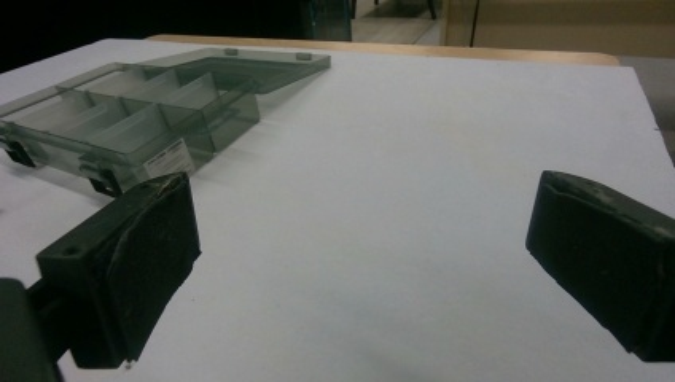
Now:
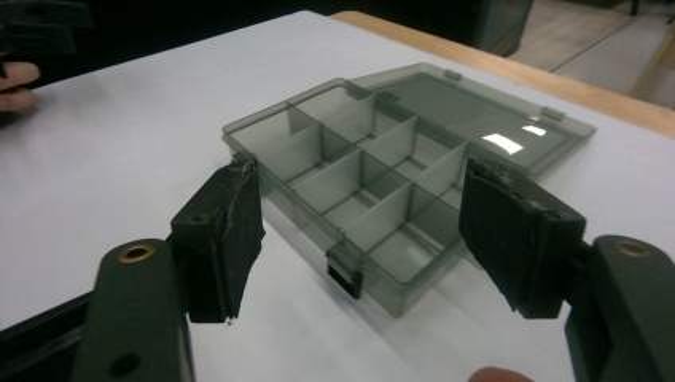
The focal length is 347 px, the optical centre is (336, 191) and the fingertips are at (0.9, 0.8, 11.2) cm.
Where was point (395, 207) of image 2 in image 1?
[149, 124]
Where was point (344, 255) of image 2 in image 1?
[90, 158]
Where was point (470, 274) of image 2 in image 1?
[224, 161]
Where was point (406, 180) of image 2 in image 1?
[155, 102]
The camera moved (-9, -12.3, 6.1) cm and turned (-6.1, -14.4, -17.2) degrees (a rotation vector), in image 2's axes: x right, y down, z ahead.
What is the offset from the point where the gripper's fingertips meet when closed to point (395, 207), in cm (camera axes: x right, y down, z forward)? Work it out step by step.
In image 1: (149, 124)
Lens distortion: small
Corrected for the turn = (149, 124) rotated by (6.1, 14.4, 17.2) degrees = (276, 55)
Disparity in y = 55 − 207 = -152 px
Pixels from centre = 55 − 191 = -136 px
Depth = (focal length × move down − pixels from centre × move ahead) ÷ disparity = (347 × (-12.3) − (-136) × 6.1) ÷ (-152) = (-4268.1 − (-829.6)) ÷ (-152) = -3438.5 ÷ (-152) = 22.6 cm
Right of the camera = (x − centre x) × depth ÷ focal length = (395 − 336) × 22.6 ÷ 347 = 3.8 cm
Down from the camera = (y − centre y) × depth ÷ focal length = (207 − 191) × 22.6 ÷ 347 = 1.0 cm
Offset = (right, down, depth) − fingertips = (3.8, 1.0, 22.6) − (0.9, 0.8, 11.2) = (2.9, 0.2, 11.4) cm
Between the fingers? no
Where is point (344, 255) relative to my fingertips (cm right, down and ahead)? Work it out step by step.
In image 1: (90, 158)
Lens distortion: small
Corrected for the turn = (90, 158) rotated by (6.1, 14.4, 17.2) degrees = (221, 75)
Disparity in y = 75 − 255 = -180 px
Pixels from centre = 75 − 191 = -116 px
Depth = (focal length × move down − pixels from centre × move ahead) ÷ disparity = (347 × (-12.3) − (-116) × 6.1) ÷ (-180) = (-4268.1 − (-707.6)) ÷ (-180) = -3560.5 ÷ (-180) = 19.8 cm
Right of the camera = (x − centre x) × depth ÷ focal length = (344 − 336) × 19.8 ÷ 347 = 0.5 cm
Down from the camera = (y − centre y) × depth ÷ focal length = (255 − 191) × 19.8 ÷ 347 = 3.7 cm
Offset = (right, down, depth) − fingertips = (0.5, 3.7, 19.8) − (0.9, 0.8, 11.2) = (-0.4, 2.9, 8.6) cm
Between the fingers? no
